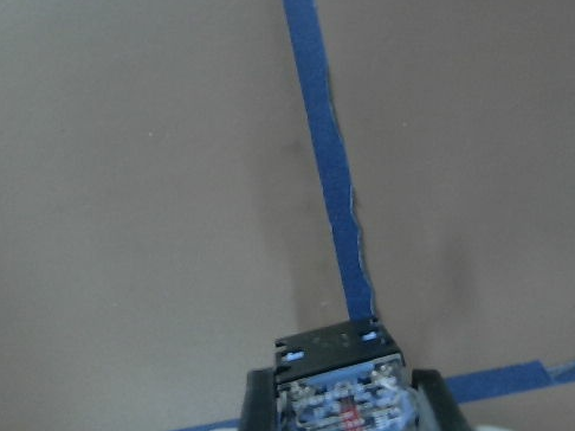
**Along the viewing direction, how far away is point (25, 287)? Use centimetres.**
Around 19.1 cm.

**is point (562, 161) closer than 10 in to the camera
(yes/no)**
yes

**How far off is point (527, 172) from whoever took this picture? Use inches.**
6.8 in or so.

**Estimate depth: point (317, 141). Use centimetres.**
The camera is 17.7 cm from point (317, 141).

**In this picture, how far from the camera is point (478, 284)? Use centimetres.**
Estimated at 17.8 cm.

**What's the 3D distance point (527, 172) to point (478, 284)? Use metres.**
approx 0.039 m

